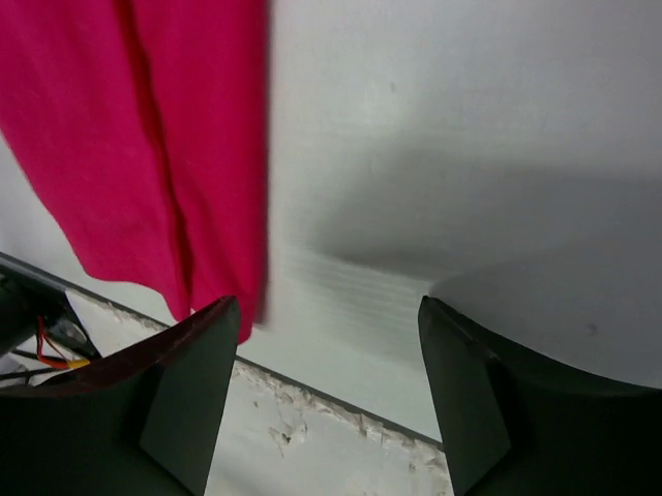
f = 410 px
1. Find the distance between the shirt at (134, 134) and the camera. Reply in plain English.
Somewhere near 6.9 inches.
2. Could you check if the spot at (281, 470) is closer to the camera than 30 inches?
Yep
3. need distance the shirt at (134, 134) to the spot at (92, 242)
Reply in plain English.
Just about 4.0 inches.
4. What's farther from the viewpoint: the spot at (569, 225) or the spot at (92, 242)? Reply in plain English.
The spot at (92, 242), it's more distant.
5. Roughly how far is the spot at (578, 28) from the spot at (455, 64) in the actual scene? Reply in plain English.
roughly 1.1 inches
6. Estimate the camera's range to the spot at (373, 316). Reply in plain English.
6.9 inches from the camera.
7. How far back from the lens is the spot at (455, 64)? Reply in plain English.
4.2 inches from the camera.
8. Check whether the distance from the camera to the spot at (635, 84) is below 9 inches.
Yep
